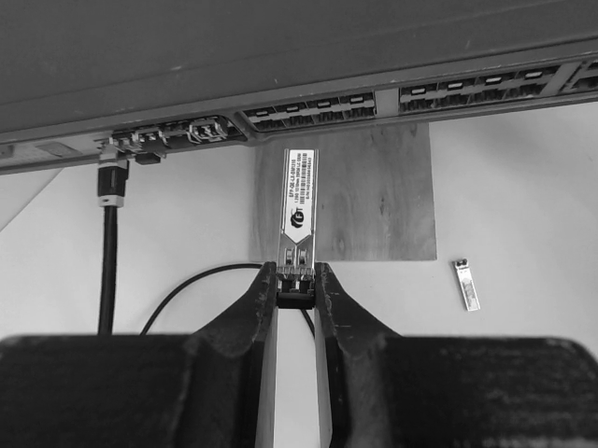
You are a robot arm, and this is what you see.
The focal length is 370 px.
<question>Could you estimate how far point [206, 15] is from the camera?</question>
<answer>16.4 cm.</answer>
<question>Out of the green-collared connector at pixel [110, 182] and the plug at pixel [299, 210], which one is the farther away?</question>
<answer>The green-collared connector.</answer>
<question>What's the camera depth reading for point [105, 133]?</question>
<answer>18.2 cm.</answer>
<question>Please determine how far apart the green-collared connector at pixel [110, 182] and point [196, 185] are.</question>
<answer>30.9 cm.</answer>
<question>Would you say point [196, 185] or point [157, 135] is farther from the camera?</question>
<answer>Point [196, 185].</answer>
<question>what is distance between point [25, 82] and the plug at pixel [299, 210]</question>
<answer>16.0 cm.</answer>
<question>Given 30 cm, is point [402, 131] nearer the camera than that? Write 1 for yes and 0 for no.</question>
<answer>0</answer>
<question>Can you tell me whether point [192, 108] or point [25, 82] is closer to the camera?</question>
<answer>Point [192, 108].</answer>
